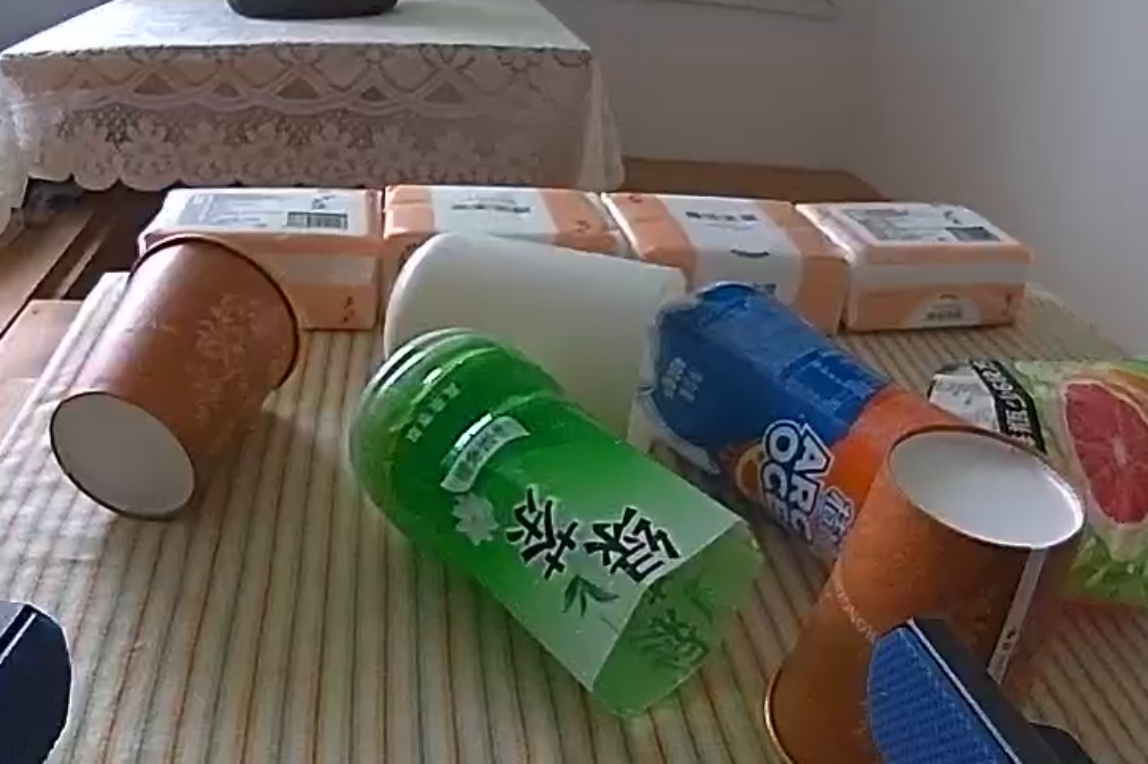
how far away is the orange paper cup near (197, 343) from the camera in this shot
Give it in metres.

0.317m

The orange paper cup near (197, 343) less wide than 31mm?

No

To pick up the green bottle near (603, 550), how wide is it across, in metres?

0.054m

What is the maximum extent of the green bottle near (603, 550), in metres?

0.129m

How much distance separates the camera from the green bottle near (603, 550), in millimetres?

233mm

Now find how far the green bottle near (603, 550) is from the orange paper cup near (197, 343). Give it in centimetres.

15.8cm

